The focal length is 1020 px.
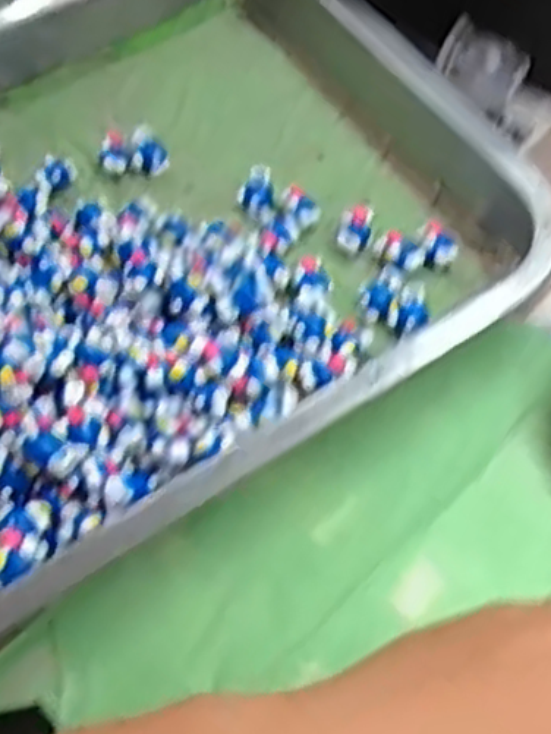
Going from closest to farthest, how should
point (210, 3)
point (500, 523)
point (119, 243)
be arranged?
point (500, 523) < point (119, 243) < point (210, 3)

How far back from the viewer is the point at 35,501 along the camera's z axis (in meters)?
0.362

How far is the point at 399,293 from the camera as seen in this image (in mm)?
399

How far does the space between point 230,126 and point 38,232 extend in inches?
3.97

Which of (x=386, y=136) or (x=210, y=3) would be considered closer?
(x=386, y=136)

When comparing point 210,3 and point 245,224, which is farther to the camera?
point 210,3

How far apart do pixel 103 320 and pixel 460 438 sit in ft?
0.469

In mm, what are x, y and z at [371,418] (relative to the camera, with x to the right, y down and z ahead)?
(36, 18, 377)

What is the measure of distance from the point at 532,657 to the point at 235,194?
261mm

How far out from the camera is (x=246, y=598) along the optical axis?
14.04 inches

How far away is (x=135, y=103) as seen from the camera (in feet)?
1.562

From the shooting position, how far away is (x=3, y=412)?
36.3cm

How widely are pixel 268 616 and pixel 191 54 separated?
276 mm

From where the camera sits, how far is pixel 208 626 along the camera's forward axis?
0.355 metres

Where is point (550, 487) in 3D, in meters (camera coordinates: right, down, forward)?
(0.096, 0.042, 0.355)

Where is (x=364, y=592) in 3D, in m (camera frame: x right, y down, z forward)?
(0.030, 0.075, 0.350)

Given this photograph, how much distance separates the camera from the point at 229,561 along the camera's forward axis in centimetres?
36.3

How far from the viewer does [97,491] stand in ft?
1.169

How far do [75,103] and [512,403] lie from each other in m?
0.247

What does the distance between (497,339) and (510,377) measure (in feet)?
0.054

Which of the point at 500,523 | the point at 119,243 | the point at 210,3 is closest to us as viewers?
the point at 500,523

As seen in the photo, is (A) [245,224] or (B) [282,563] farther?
(A) [245,224]

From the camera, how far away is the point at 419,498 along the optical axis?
36.1 centimetres
